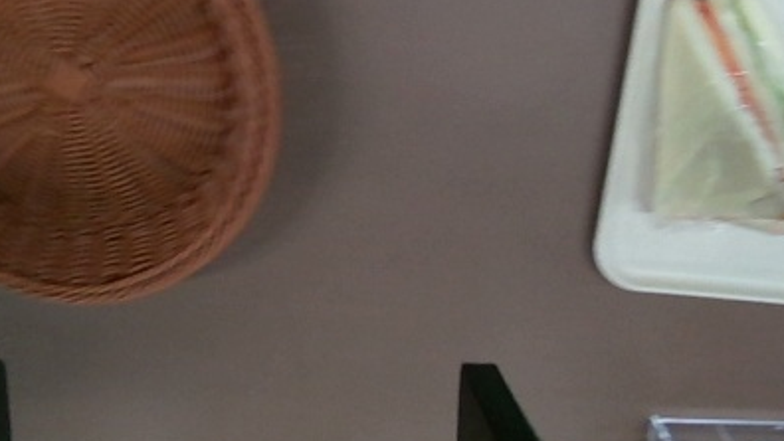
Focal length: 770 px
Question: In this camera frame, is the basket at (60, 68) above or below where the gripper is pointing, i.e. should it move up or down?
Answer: Up

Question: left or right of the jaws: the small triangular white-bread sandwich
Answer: Right

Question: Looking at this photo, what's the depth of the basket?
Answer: 20.3 inches

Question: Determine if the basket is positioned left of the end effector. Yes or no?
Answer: Yes

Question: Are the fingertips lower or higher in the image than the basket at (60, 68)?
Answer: Lower

